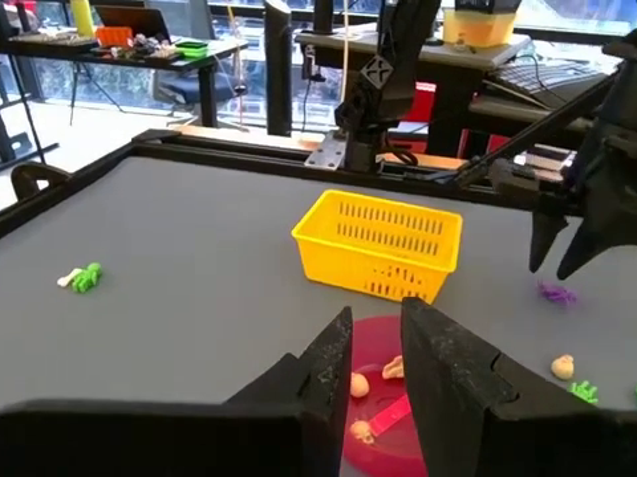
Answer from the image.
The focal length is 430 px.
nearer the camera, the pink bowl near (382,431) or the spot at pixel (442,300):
The pink bowl near (382,431)
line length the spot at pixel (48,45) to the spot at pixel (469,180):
2111 millimeters
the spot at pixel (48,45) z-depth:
1950 millimeters
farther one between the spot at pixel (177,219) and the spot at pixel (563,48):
The spot at pixel (563,48)
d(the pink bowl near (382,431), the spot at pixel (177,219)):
368 millimeters
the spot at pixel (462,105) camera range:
942 millimeters
